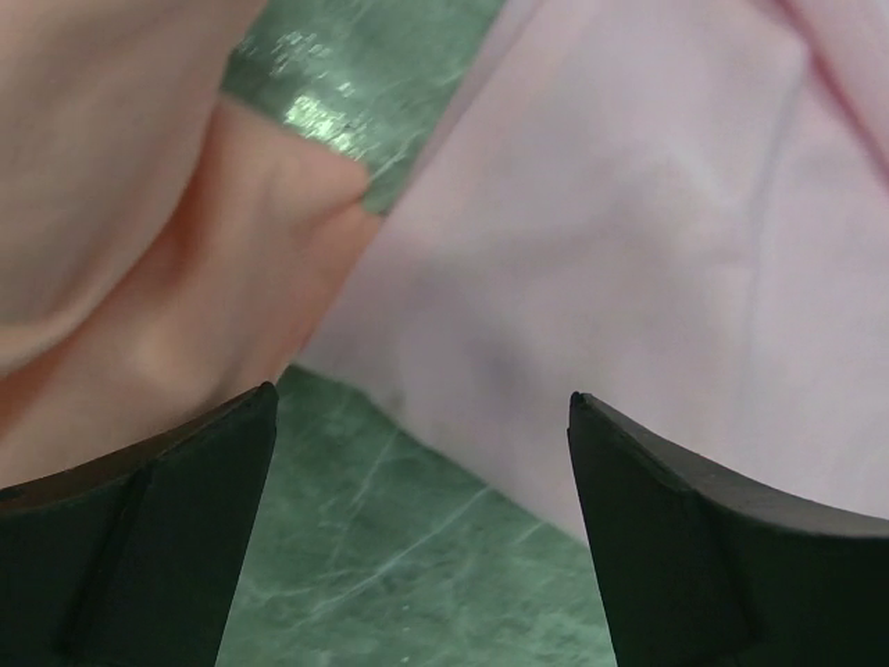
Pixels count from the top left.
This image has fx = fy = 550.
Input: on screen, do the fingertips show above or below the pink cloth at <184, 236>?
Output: below
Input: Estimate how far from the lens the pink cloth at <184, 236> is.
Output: about 143 mm
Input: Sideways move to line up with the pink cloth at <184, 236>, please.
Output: 63 mm to the left
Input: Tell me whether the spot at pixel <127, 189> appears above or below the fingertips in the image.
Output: above
